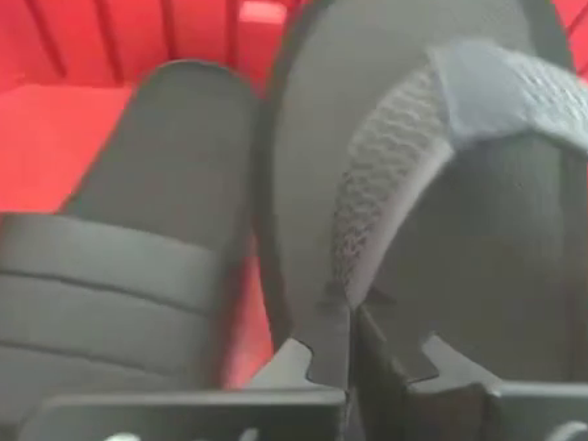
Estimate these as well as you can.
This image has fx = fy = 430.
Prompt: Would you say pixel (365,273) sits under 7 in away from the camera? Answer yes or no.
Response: yes

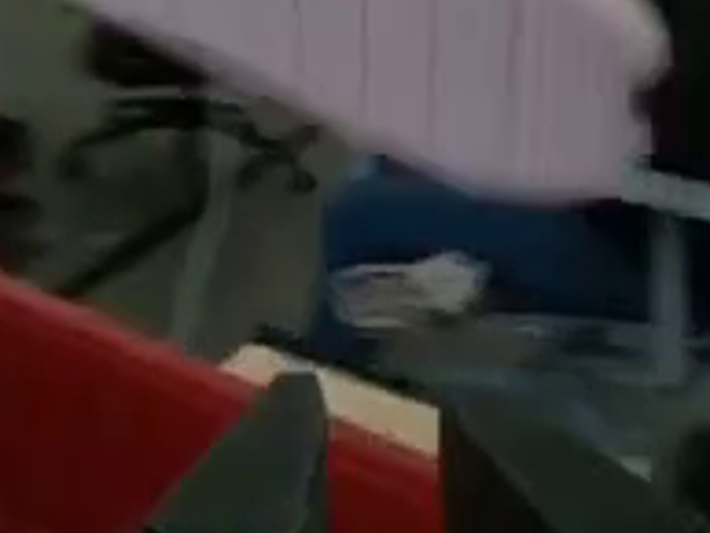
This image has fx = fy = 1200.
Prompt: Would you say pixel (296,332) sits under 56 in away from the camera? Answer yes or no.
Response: no

